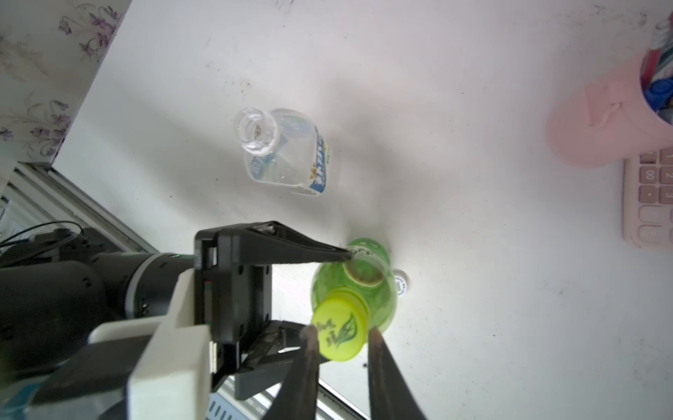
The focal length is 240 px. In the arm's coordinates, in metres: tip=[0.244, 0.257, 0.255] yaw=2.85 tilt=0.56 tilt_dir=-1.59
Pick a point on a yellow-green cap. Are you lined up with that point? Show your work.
Yellow-green cap: at (340, 320)
Going straight down, the gripper lands at: (347, 322)
Offset right in the picture: about -0.004 m
Offset up in the picture: about 0.000 m
Picture right, in the arm's axes = (cos(yaw), sin(yaw)) = (cos(2.85), sin(2.85)) = (-0.958, 0.287)
Picture up, in the arm's axes = (-sin(yaw), cos(yaw)) = (-0.287, -0.958)
Move = offset right * picture right + offset up * picture up = -0.004 * (-0.958, 0.287) + 0.000 * (-0.287, -0.958) = (0.004, -0.001) m
Goal = tip + move = (0.244, 0.257) + (0.004, -0.001) = (0.248, 0.256) m
Distance to move = sqrt(0.004^2 + (-0.001)^2) = 0.004 m
Lined up (within 0.02 m)? 0.004 < 0.02, so yes
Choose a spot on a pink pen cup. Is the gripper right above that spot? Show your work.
Pink pen cup: at (604, 127)
Going straight down, the gripper lands at: (347, 322)
Offset right in the picture: about 0.253 m
Offset up in the picture: about 0.145 m
Picture right, in the arm's axes = (cos(yaw), sin(yaw)) = (cos(2.85), sin(2.85)) = (-0.958, 0.287)
Picture up, in the arm's axes = (-sin(yaw), cos(yaw)) = (-0.287, -0.958)
Move = offset right * picture right + offset up * picture up = 0.253 * (-0.958, 0.287) + 0.145 * (-0.287, -0.958) = (-0.284, -0.066) m
Goal = tip + move = (0.244, 0.257) + (-0.284, -0.066) = (-0.040, 0.191) m
Distance to move = sqrt((-0.284)^2 + (-0.066)^2) = 0.292 m
Lined up (within 0.02 m)? 0.292 >= 0.02, so no
